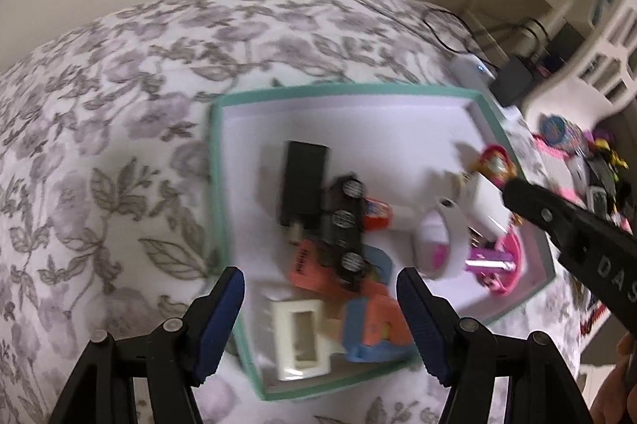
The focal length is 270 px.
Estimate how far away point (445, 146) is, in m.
0.253
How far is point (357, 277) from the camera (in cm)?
14.6
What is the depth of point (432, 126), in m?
0.260
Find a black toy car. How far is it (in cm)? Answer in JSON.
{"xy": [344, 225], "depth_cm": 15.4}
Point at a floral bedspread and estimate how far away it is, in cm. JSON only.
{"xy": [99, 164], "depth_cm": 19.5}
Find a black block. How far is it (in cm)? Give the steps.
Position in the image: (301, 181)
Endpoints: (298, 223), (307, 143)
Size in the image = sqrt((307 - 298)^2 + (223 - 143)^2) = 81 px
Real size ≈ 5.4 cm
Depth = focal length * real size / size in the image = 270 * 5.4 / 81 = 18.0 cm
